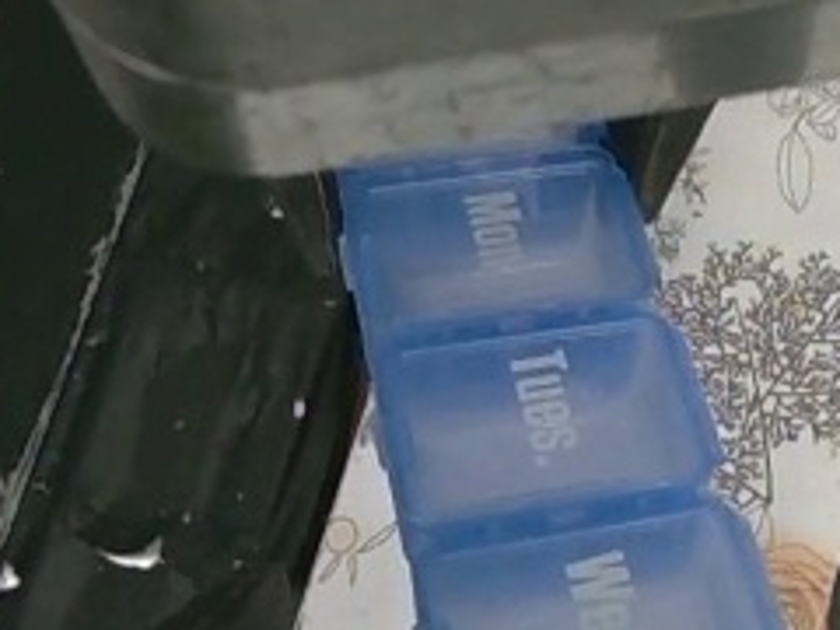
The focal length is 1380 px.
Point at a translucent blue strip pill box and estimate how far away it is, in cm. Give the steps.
Pixel: (596, 617)
Edges: (395, 499), (714, 433)
Span in the image = sqrt((714 - 395)**2 + (499 - 433)**2) = 326 px
Real span ~ 3.9 cm
Depth = focal length * real span / span in the image = 1380 * 3.9 / 326 = 16.5 cm
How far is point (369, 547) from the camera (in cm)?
32.3
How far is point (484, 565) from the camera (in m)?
0.157
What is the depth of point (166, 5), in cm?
4.4
